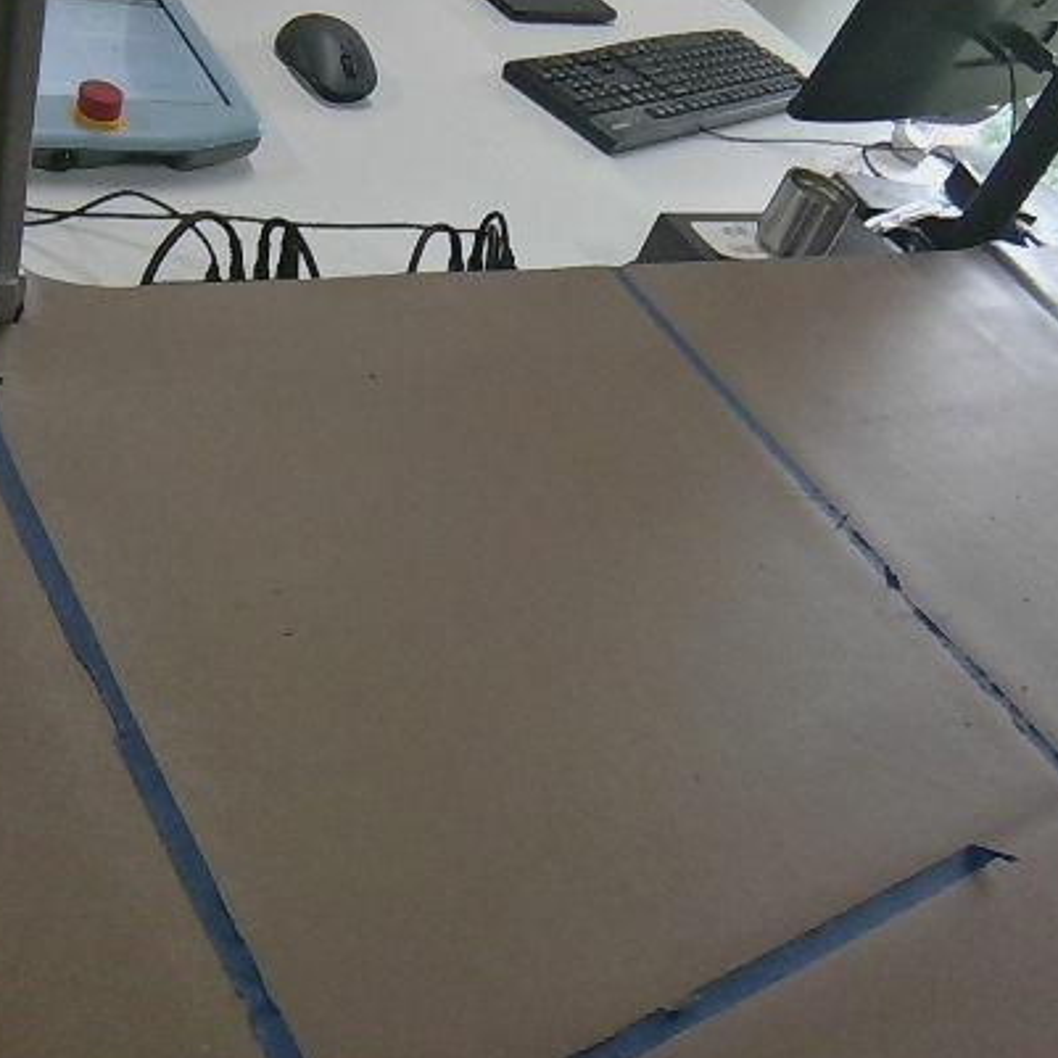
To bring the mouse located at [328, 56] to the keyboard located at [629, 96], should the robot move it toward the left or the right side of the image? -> Right
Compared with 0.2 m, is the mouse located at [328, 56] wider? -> No
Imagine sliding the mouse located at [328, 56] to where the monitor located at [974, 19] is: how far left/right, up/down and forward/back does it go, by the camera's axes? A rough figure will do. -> Right: 0.52 m, then up: 0.03 m, then back: 0.01 m
